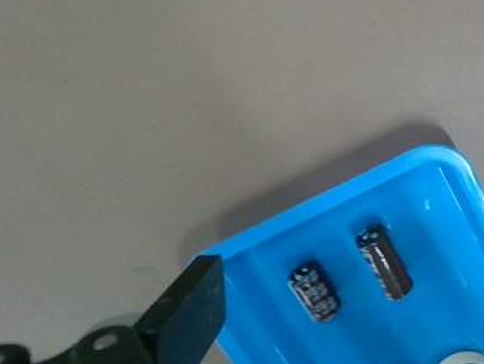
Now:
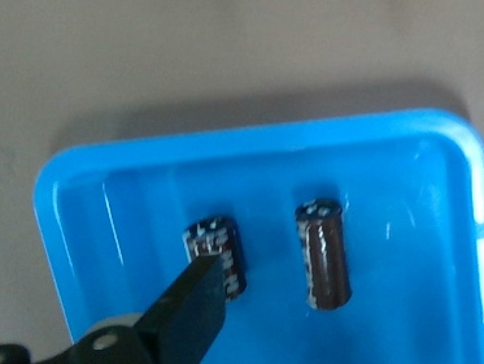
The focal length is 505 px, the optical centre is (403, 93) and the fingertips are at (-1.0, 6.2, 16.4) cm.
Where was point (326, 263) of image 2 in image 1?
[388, 267]
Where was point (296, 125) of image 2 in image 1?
[336, 188]
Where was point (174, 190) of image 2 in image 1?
[271, 256]
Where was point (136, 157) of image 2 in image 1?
[238, 246]
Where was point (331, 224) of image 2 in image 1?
[382, 241]
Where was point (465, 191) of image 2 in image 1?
[463, 189]
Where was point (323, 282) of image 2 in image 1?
[391, 281]
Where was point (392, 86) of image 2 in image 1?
[389, 135]
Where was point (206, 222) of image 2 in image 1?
[299, 269]
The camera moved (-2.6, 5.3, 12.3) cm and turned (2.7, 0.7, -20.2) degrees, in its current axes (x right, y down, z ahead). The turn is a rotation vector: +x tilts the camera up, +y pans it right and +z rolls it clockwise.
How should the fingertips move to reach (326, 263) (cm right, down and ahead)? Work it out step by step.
Match in image 1: (388, 267)
Lens distortion: small, but the parallax is too slight for a reliable depth
Estimated depth: about 30.0 cm
Right of the camera = (x - centre x) * depth / focal length = (326 - 403) * 30.0 / 505 = -4.6 cm
Down from the camera = (y - centre y) * depth / focal length = (263 - 93) * 30.0 / 505 = 10.1 cm
From the fingertips = (right, down, depth) - fingertips = (-4.6, 10.1, 30.0) - (-1.0, 6.2, 16.4) = (-3.6, 3.9, 13.6) cm
Is that point where the fingertips would close? no
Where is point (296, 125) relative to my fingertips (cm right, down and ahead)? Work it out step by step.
Match in image 1: (336, 188)
Lens distortion: small
With the camera's turn undone = (336, 188) rotated by (-2.7, -0.7, 20.2) degrees = (296, 182)
Disparity in y = 182 - 125 = 57 px
Pixels from centre = 182 - 93 = 89 px
Depth = (focal length * move down - pixels from centre * move ahead) / disparity = (505 * 5.3 - 89 * 12.3) / 57 = (2676.5 - 1094.7) / 57 = 1581.8 / 57 = 27.8 cm
Right of the camera = (x - centre x) * depth / focal length = (296 - 403) * 27.8 / 505 = -5.9 cm
Down from the camera = (y - centre y) * depth / focal length = (125 - 93) * 27.8 / 505 = 1.8 cm
From the fingertips = (right, down, depth) - fingertips = (-5.9, 1.8, 27.8) - (-1.0, 6.2, 16.4) = (-4.9, -4.4, 11.4) cm
Is that point where the fingertips would close? no
